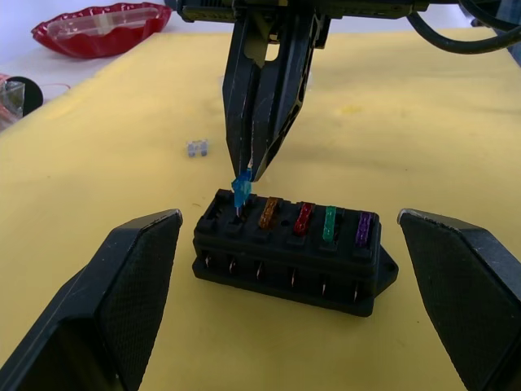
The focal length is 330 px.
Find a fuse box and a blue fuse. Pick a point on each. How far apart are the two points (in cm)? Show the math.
Fuse box: at (288, 257), depth ~ 14.6 cm
Blue fuse: at (242, 191), depth ~ 16.6 cm
Difference in the image plane ~ 3.7 cm
Depth difference = 16.6 - 14.6 = 2.0 cm
Straight-line distance = sqrt(difference in the image plane**2 + depth difference**2) = sqrt(3.7**2 + 2.0**2) = 4.2 cm
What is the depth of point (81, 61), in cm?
52.0
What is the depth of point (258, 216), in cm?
16.4
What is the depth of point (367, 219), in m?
0.150
